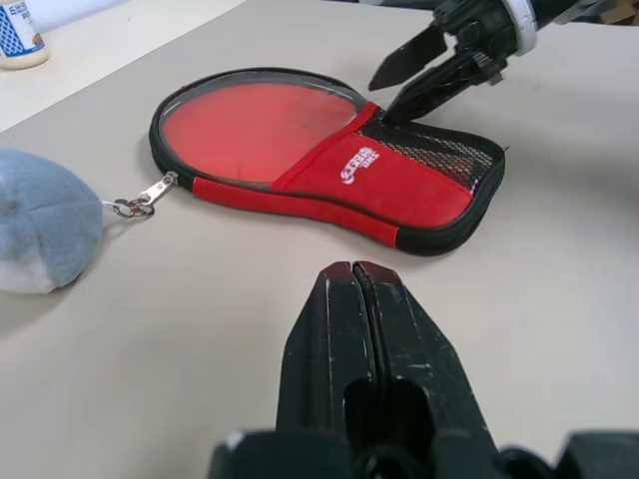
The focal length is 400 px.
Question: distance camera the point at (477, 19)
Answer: The scene depth at the point at (477, 19) is 251mm.

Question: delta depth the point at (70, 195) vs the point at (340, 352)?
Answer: The depth gap between the point at (340, 352) and the farther point at (70, 195) is 144mm.

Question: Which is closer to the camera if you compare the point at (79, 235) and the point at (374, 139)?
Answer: Between the point at (79, 235) and the point at (374, 139), the one more in the foreground is the point at (79, 235).

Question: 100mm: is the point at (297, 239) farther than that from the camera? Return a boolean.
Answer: true

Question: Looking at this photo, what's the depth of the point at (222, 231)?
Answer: The point at (222, 231) is at a depth of 252mm.

